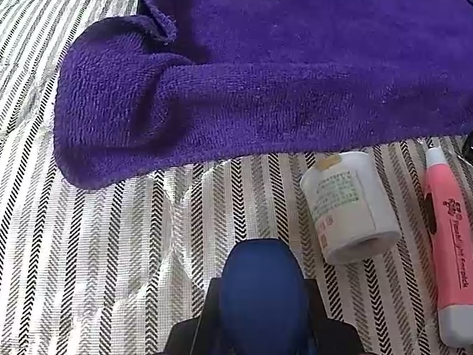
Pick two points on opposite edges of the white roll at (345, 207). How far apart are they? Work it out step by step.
Physical size ~ 2.6 cm
Edges: (313, 219), (386, 194)
Size in the image = sqrt((386 - 313)**2 + (219 - 194)**2) = 77 px
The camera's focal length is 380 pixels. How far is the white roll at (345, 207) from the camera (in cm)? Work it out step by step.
Depth = focal length * physical size / size in the image = 380 * 2.6 / 77 = 12.8 cm
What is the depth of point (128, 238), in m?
0.13
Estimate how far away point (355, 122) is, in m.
0.15
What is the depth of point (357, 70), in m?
0.14
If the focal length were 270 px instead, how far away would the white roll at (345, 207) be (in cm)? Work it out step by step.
Depth = focal length * physical size / size in the image = 270 * 2.6 / 77 = 9.1 cm
